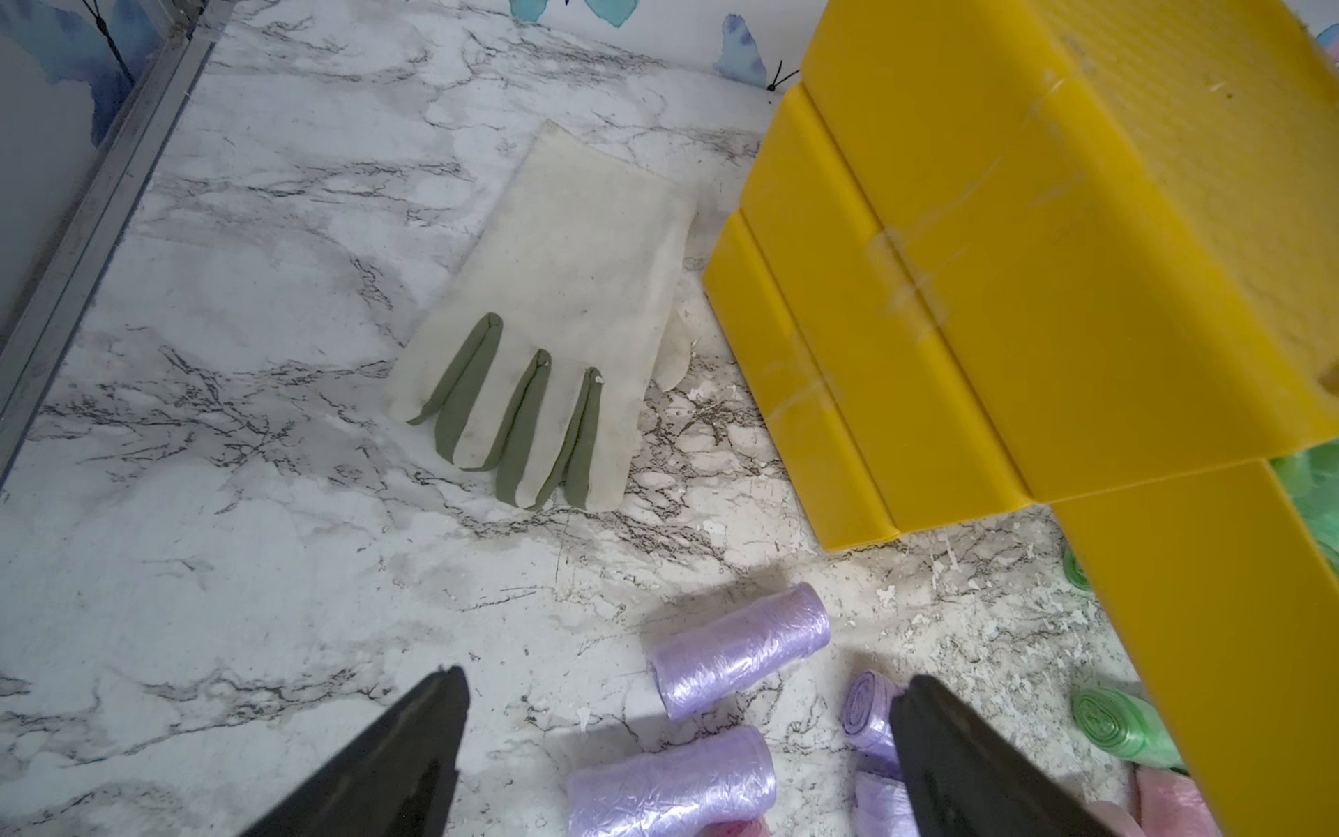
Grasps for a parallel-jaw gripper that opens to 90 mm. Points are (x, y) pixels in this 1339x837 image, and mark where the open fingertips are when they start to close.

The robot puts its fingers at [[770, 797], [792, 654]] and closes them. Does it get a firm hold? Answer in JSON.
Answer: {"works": false, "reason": "finger_hits_object"}

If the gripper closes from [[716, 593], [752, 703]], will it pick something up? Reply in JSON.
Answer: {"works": true}

